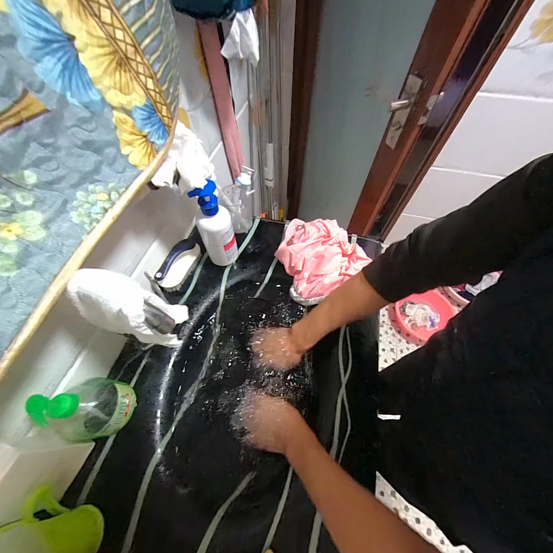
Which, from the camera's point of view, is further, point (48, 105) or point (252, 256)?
point (252, 256)

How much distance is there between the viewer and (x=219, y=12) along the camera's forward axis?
416 mm

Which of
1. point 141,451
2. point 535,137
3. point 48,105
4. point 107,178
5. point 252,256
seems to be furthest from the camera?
point 535,137

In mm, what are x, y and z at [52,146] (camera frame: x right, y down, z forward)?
(-249, -145, 259)

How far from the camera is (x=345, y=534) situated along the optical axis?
0.903 feet

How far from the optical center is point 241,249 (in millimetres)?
631

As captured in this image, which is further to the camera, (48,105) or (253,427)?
(253,427)

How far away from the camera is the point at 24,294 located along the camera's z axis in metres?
0.237

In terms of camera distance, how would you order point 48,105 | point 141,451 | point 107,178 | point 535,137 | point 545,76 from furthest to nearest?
point 535,137 → point 545,76 → point 141,451 → point 107,178 → point 48,105

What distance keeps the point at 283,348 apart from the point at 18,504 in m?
0.420

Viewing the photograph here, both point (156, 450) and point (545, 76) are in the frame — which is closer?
point (156, 450)

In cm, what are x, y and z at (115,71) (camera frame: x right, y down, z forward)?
(-19.5, -24.7, 28.2)

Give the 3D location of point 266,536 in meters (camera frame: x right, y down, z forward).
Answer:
(-0.015, 0.394, 0.353)

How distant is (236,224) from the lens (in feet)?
2.019

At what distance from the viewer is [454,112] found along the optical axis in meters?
0.939

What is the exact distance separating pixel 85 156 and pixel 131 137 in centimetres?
6.5

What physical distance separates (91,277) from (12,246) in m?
0.070

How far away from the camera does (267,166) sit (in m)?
1.099

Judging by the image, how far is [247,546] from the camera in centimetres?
35.2

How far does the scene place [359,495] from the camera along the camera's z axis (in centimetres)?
30.1

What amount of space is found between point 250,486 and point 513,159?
167.3 cm

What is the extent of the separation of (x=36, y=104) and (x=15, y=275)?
0.179 metres

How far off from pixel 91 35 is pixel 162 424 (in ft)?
1.844
